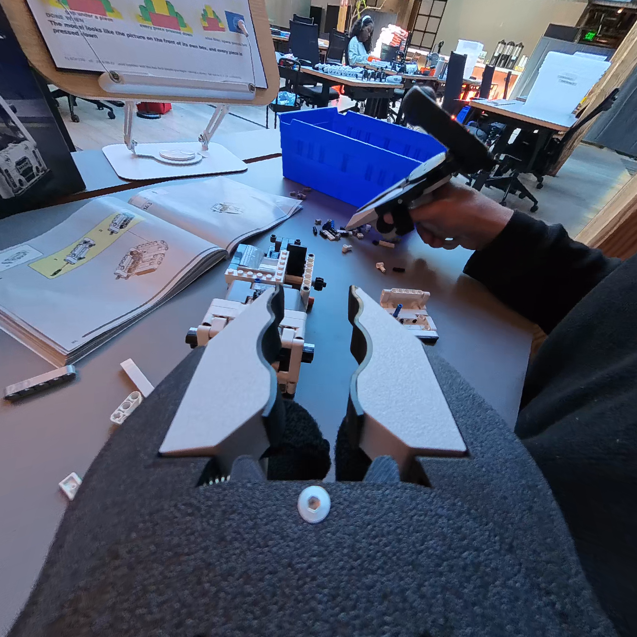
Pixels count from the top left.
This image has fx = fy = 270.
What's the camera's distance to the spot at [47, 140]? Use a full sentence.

The spot at [47, 140] is at a depth of 33.4 cm.

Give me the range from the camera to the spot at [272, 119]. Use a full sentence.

From the viewpoint of this photo, the spot at [272, 119] is 310.2 cm away.

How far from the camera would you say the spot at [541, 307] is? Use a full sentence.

From the viewpoint of this photo, the spot at [541, 307] is 33.8 cm away.

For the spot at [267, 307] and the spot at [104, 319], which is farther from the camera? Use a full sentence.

As for the spot at [267, 307] and the spot at [104, 319], the farther away is the spot at [104, 319].

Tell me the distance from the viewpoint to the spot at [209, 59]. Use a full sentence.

From where the picture was taken, the spot at [209, 59] is about 39.6 cm away.

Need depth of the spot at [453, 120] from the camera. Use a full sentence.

The camera is separated from the spot at [453, 120] by 29.4 cm.

